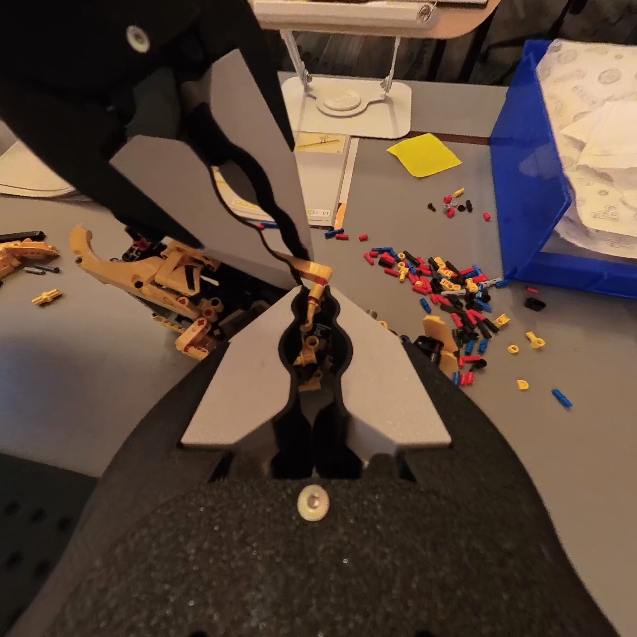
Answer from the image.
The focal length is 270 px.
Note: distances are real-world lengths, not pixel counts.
Distance, the spot at pixel (468, 413) to the spot at pixel (345, 71)?
2.474 metres.

What's the 3D distance the spot at pixel (83, 142) to the spot at pixel (384, 99)?
0.514 metres.

Depth of the spot at pixel (345, 71) from the viewer?
1.837 metres.

Estimate depth: the spot at pixel (384, 99).
0.449 metres.

How distant is the spot at pixel (508, 326) from the spot at pixel (29, 520)?
0.418 metres.

